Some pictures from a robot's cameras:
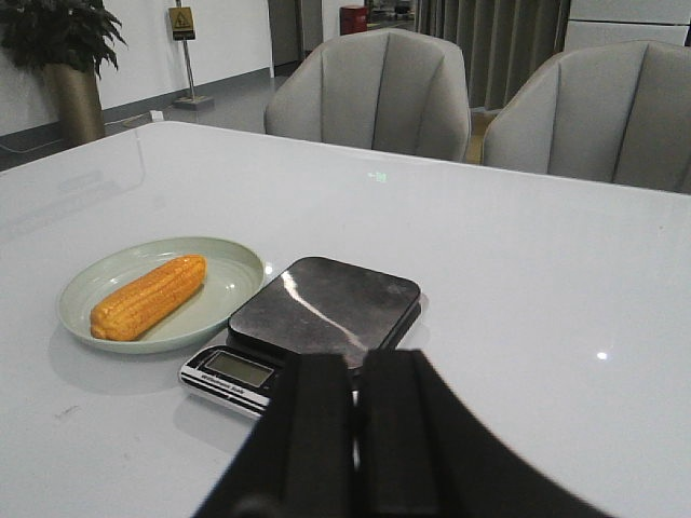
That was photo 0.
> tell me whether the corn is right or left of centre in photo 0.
Left.
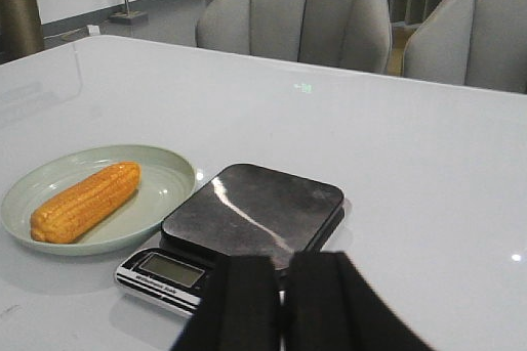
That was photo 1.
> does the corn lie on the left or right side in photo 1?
Left.
